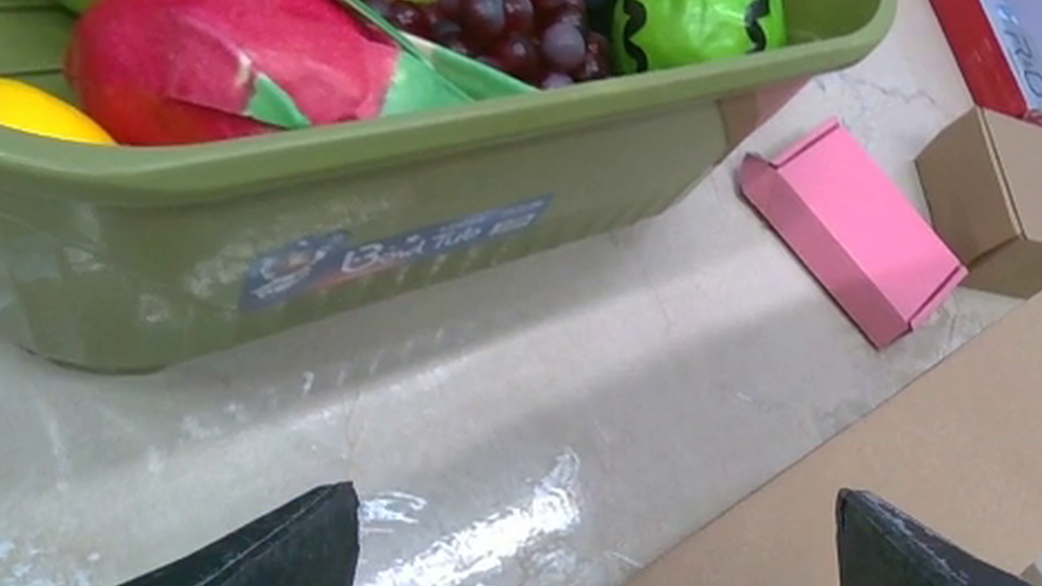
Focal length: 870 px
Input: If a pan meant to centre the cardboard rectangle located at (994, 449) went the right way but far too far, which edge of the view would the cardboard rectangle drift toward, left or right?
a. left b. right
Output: a
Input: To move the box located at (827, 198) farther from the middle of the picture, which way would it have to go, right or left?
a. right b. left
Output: a
